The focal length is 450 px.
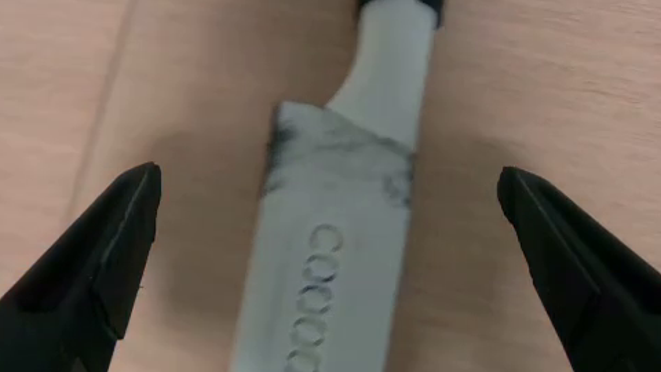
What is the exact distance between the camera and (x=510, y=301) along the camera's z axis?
0.482 feet

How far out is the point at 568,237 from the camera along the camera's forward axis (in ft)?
0.33

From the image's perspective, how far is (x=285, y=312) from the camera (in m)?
0.13

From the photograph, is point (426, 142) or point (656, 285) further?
point (426, 142)

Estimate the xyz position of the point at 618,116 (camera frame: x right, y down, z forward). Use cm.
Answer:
(9.6, -2.3, 15.6)

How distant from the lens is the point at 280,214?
130mm

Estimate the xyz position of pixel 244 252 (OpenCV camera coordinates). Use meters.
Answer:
(-0.028, 0.021, 0.143)

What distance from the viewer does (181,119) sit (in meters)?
0.15

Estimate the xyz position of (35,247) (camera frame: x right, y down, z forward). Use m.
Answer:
(-0.097, 0.020, 0.140)

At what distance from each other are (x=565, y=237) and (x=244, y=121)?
3.85 inches

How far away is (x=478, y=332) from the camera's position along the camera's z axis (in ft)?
0.47

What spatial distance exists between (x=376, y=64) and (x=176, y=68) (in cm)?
6.7

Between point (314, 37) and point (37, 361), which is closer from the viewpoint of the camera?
point (37, 361)

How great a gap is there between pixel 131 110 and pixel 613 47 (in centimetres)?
16.5

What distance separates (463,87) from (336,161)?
0.05 m

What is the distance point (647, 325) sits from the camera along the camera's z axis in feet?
0.26

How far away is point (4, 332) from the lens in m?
0.07

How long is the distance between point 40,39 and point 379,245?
0.13 m

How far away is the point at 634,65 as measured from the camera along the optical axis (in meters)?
0.16

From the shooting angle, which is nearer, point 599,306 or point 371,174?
point 599,306

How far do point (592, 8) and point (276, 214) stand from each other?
0.13 metres
